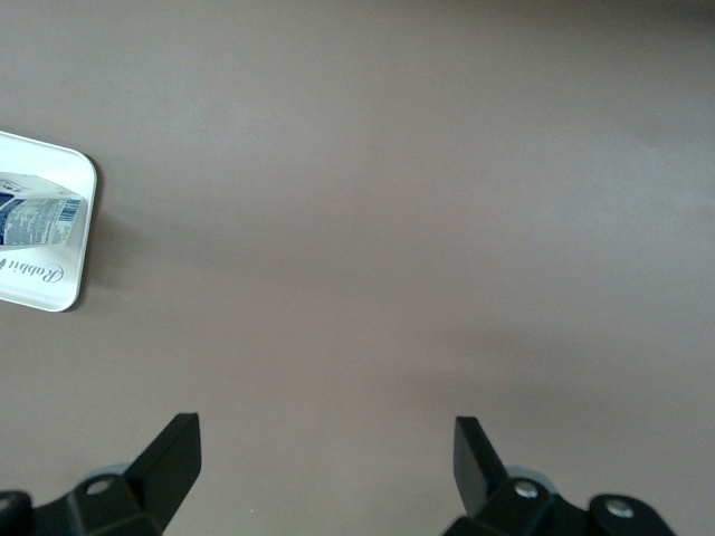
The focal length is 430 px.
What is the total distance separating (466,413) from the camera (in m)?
0.61

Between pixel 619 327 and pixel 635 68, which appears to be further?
pixel 619 327

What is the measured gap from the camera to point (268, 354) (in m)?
0.60

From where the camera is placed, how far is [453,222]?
1.865ft

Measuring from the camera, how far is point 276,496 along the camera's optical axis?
633 millimetres

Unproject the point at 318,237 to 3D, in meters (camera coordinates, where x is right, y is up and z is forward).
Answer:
(-0.055, 0.043, 0.574)

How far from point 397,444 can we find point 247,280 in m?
0.32

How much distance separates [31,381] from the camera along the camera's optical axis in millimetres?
611

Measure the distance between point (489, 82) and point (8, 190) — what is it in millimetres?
574

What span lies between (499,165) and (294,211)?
273 millimetres

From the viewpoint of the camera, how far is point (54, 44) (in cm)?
54.1

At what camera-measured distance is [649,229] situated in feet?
1.86

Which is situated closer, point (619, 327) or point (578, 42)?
point (578, 42)

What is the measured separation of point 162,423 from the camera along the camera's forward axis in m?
0.62

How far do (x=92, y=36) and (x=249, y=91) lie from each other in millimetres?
209

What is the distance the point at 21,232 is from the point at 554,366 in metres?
0.69

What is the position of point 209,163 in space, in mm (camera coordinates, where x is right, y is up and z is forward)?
(-197, 138, 561)

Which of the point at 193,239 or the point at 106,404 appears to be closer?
the point at 193,239

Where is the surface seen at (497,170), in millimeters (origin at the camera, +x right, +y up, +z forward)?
(177, 129, 557)

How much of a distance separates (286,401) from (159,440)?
50.2 cm

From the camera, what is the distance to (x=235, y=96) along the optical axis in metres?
0.55
